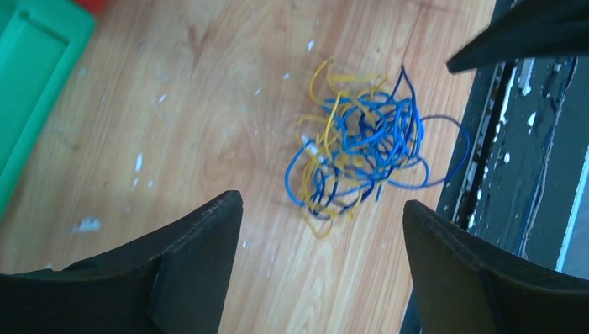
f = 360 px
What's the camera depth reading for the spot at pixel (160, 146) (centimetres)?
21

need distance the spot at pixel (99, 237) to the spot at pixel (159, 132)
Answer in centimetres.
7

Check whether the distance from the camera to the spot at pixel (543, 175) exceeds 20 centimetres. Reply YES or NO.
YES.

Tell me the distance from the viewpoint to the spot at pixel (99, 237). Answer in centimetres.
21

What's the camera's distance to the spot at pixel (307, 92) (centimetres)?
24

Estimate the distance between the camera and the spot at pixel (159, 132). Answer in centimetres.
21

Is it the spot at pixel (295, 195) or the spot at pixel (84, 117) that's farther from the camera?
spot at pixel (295, 195)

